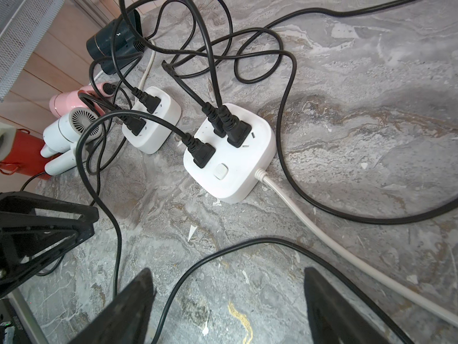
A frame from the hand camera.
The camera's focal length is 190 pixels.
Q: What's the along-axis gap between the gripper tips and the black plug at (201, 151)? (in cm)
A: The black plug at (201, 151): 14.2 cm.
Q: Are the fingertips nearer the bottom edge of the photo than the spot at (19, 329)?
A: No.
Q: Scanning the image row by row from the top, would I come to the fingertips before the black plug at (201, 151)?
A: No.
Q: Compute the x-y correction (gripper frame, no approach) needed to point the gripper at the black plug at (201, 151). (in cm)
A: Needs 3.4 cm left and 0.8 cm up to point at the black plug at (201, 151).
